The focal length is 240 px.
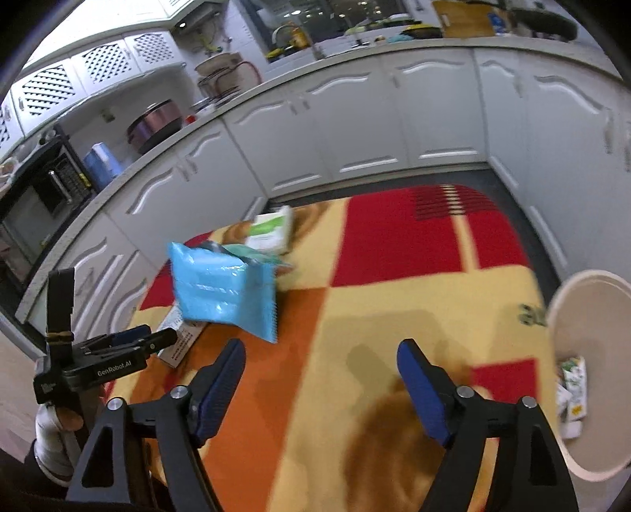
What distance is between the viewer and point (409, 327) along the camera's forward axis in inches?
6.74

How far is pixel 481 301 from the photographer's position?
6.18 inches

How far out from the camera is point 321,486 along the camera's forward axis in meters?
0.117

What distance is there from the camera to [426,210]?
245 millimetres

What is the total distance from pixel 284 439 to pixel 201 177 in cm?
117.3

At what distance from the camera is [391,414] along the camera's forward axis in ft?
0.446

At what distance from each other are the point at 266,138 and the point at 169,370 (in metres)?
1.317

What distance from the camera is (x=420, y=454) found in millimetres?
111

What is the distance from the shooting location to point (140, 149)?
2.880 feet

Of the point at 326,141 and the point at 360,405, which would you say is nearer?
the point at 360,405

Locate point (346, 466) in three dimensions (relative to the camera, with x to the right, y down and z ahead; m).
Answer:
(0.018, 0.121, 0.123)

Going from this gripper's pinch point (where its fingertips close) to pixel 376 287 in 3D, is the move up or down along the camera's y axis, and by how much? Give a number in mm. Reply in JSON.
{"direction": "up", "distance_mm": 30}

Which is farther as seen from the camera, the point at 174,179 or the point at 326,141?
the point at 326,141

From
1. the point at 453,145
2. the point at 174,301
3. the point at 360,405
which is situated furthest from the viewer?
the point at 453,145

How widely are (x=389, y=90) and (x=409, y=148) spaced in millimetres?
339

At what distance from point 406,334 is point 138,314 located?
1.473 feet

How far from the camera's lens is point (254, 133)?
1.164 m

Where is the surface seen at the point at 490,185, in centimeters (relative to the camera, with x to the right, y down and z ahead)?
(87.0, -47.7, 92.8)

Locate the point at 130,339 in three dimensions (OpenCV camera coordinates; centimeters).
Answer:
(-23.2, 7.4, 22.9)

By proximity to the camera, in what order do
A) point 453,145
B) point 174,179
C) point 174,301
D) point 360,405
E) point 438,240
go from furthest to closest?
point 453,145
point 174,179
point 174,301
point 438,240
point 360,405

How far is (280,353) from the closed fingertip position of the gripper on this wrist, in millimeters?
84

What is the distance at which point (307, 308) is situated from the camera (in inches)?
8.73

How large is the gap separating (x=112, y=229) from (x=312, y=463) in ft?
2.938

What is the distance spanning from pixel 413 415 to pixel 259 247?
236 mm

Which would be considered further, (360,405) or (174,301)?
(174,301)

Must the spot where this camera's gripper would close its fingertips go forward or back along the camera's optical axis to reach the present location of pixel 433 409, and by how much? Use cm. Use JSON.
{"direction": "back", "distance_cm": 5.9}

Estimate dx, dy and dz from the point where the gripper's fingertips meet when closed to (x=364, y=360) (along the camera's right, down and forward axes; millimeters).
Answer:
(34, 23, 40)
